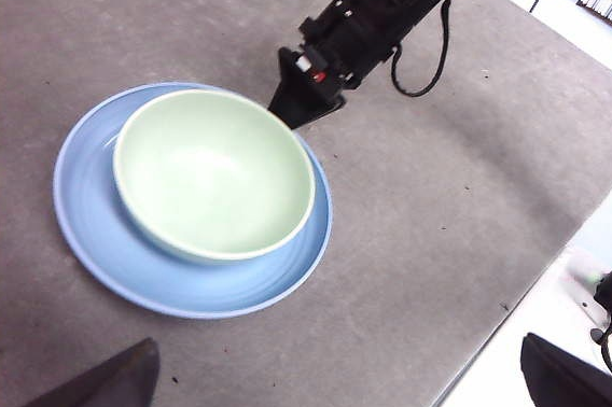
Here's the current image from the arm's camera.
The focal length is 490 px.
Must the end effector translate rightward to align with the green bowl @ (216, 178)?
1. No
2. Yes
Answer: 1
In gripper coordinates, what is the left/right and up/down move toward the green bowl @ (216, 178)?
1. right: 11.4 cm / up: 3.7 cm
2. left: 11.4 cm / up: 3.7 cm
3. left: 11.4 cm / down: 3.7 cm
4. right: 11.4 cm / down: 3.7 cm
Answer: 3
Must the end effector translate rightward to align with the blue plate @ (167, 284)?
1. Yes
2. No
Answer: 2
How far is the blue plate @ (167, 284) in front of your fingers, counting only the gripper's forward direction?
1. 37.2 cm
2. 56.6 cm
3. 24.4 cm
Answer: 3
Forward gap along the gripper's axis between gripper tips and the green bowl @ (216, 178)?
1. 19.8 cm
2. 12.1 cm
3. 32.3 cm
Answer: 3
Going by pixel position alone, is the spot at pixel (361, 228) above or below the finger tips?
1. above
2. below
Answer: 1
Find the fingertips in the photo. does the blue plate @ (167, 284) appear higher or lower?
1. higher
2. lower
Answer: 1
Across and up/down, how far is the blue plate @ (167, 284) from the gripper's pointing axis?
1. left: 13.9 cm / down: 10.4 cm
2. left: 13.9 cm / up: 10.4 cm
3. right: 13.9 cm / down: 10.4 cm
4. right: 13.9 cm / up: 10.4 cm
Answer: 1
